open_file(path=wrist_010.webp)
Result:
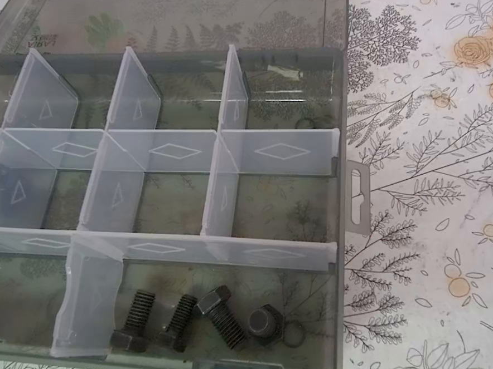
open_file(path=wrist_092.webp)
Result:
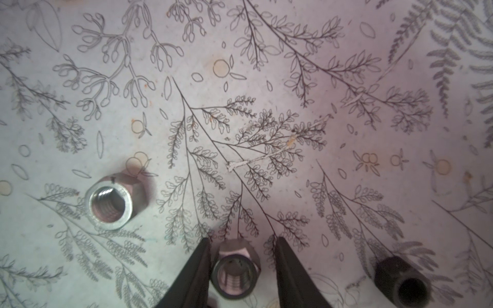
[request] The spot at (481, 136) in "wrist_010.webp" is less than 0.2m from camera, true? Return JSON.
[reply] {"estimate": false}
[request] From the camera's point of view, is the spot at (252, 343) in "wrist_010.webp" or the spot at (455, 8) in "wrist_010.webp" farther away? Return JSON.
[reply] {"estimate": "spot at (455, 8) in \"wrist_010.webp\""}
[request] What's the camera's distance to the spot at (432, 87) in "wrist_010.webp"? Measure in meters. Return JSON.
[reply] {"estimate_m": 0.281}
